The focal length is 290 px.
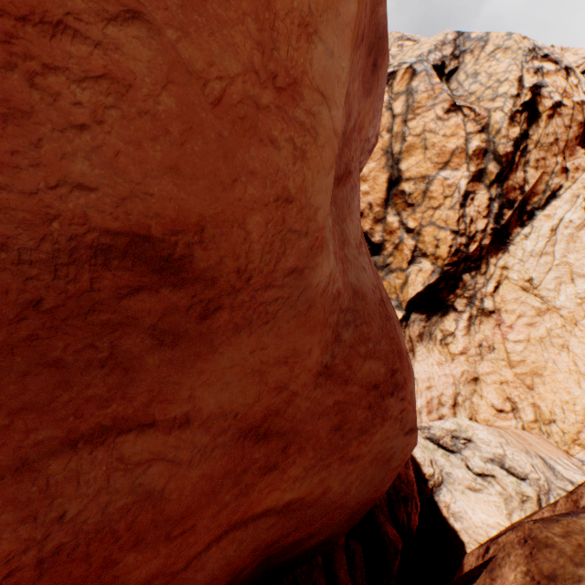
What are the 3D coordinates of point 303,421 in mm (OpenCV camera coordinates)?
(87, 1072, 2424)

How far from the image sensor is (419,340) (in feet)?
63.8

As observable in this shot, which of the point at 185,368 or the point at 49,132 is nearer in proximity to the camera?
the point at 49,132

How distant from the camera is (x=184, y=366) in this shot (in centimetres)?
152

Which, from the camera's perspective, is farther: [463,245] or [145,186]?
[463,245]

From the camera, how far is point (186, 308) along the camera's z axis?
56.4 inches

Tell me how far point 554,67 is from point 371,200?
12.5 meters

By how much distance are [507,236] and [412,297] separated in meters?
7.35

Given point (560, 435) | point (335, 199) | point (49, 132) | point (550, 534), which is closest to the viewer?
point (49, 132)

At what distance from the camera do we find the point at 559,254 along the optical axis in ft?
61.0

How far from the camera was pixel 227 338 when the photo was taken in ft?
5.44

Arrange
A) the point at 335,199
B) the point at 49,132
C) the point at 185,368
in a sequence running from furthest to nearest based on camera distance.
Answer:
the point at 335,199
the point at 185,368
the point at 49,132

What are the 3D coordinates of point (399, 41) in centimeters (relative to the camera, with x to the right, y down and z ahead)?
(2023, -4726, 5509)

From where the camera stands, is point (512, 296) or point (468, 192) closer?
point (468, 192)

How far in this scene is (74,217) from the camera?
1.03 m

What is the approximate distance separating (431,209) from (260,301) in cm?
1911

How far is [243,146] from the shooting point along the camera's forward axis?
1.23 meters

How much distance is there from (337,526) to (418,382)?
1600cm

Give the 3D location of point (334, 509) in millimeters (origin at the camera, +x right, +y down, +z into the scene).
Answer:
(455, 2377, 3203)

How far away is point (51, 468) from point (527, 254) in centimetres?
2403

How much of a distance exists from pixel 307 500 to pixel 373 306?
2.01m

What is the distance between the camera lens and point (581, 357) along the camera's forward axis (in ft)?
57.6

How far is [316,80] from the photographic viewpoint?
55.7 inches
